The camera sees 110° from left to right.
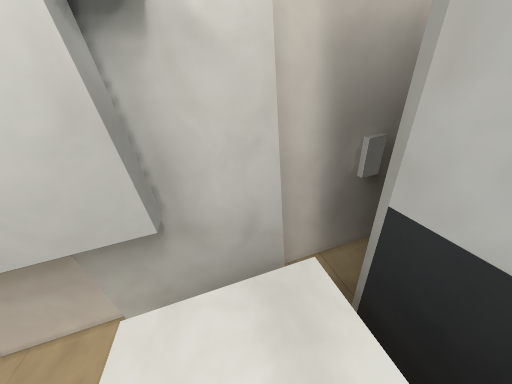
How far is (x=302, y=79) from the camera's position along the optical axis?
103.9 centimetres

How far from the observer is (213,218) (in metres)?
1.193

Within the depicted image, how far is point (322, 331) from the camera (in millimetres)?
641

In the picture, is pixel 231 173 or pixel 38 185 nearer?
pixel 38 185

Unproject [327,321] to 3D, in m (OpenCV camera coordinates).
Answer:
(0.263, 0.476, 0.666)

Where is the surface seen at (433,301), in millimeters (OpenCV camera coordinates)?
(701, 433, 716)

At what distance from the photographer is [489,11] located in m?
0.430

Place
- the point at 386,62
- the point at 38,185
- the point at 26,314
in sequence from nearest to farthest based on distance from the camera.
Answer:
the point at 38,185, the point at 386,62, the point at 26,314

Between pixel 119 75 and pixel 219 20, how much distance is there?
0.479 m

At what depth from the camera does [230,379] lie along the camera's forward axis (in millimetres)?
559

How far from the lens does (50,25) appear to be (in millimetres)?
519

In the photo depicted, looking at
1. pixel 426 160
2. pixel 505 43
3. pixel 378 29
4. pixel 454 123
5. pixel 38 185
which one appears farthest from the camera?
pixel 378 29

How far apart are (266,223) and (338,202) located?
2.266 ft

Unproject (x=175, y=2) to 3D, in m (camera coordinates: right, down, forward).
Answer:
(-0.314, -0.739, 0.707)

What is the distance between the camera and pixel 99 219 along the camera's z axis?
31.36 inches

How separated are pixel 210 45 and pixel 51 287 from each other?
5.688 feet

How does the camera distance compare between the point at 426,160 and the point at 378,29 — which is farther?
the point at 378,29

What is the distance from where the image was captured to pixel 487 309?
1.840 feet

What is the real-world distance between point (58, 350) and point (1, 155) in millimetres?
1538

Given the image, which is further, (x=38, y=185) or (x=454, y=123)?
(x=38, y=185)

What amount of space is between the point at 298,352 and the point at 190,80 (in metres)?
1.153

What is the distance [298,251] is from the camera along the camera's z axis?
5.612ft

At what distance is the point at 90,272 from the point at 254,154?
1.242m
